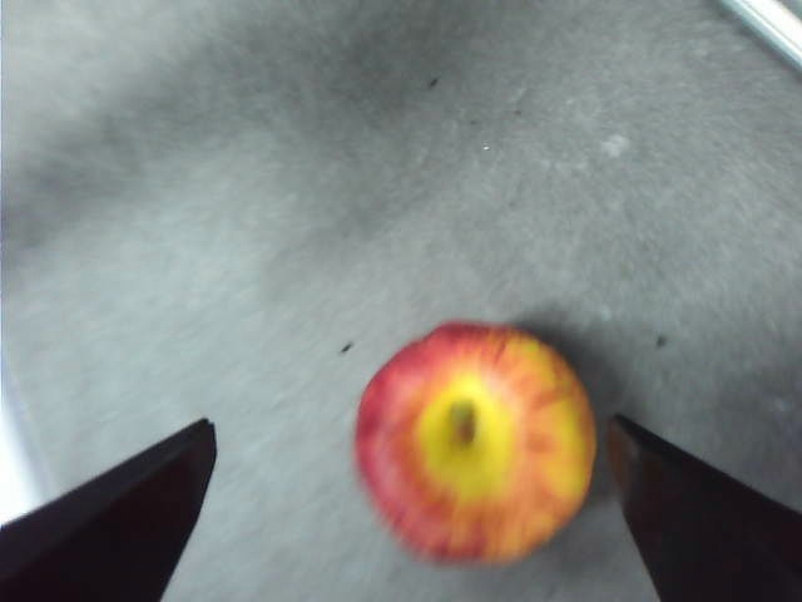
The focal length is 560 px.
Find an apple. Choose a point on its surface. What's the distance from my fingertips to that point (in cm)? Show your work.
Where the fingertips would meet: pixel (415, 435), depth: about 12.3 cm
Apple: pixel (474, 444), depth: about 15.7 cm
Ahead = object depth - fingertip depth = 15.7 - 12.3 = 3.4 cm
Right of the fingertips: about 1.7 cm
Down from the fingertips: about 1.1 cm
Distance = sqrt(ahead^2 + right^2 + down^2) = sqrt(3.4^2 + 1.7^2 + 1.1^2) = 4.0 cm
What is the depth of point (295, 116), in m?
0.267
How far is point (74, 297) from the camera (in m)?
0.276
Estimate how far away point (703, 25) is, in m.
0.227
